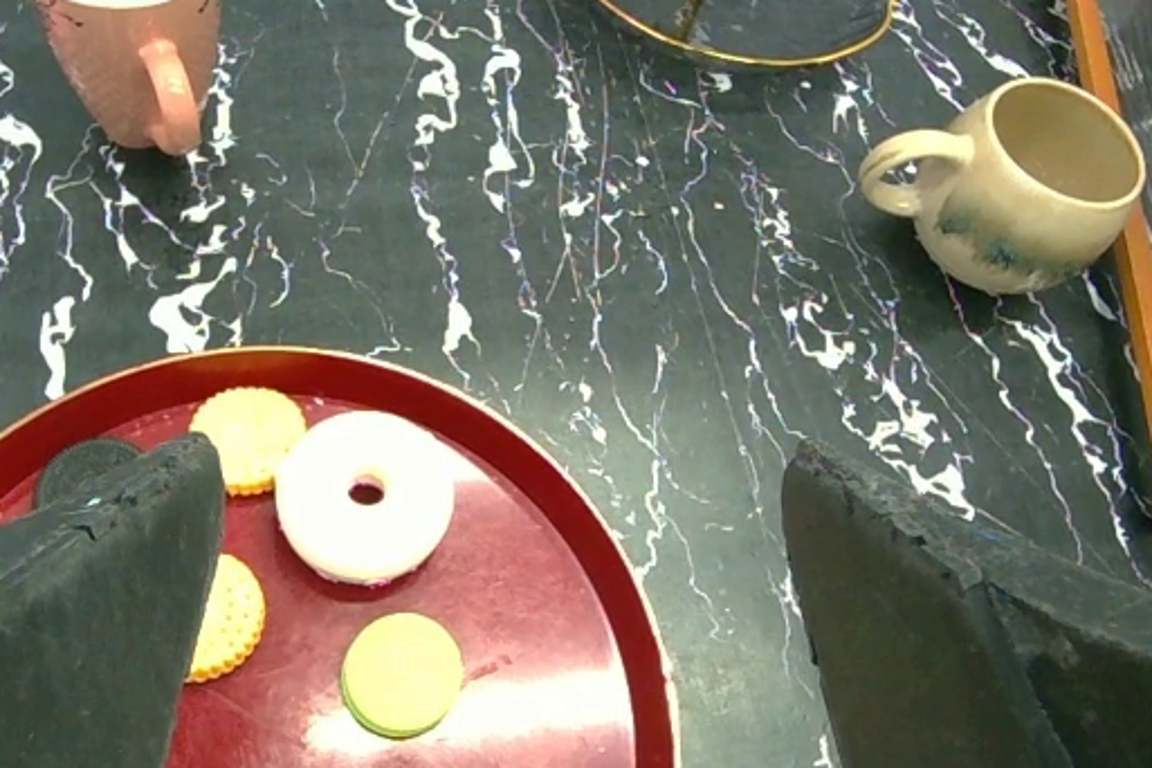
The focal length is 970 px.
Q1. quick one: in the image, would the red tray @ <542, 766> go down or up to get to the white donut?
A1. up

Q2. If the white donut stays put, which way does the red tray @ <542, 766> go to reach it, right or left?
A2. left

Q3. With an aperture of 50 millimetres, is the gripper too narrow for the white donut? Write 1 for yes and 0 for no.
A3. 1

